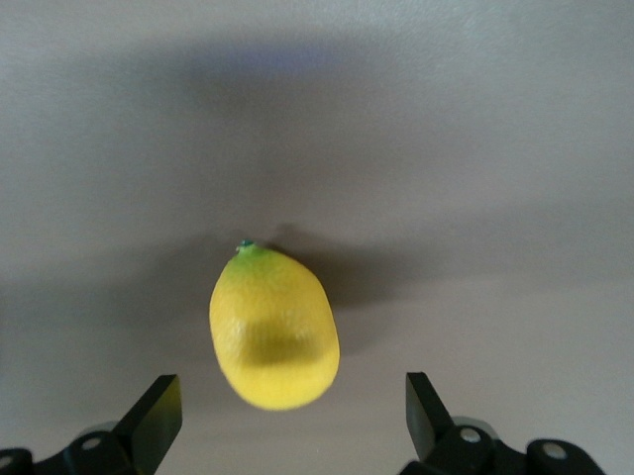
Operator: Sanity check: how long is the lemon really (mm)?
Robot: ~87 millimetres
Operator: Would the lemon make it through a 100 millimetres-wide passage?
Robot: Yes
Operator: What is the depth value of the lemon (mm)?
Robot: ~178 millimetres
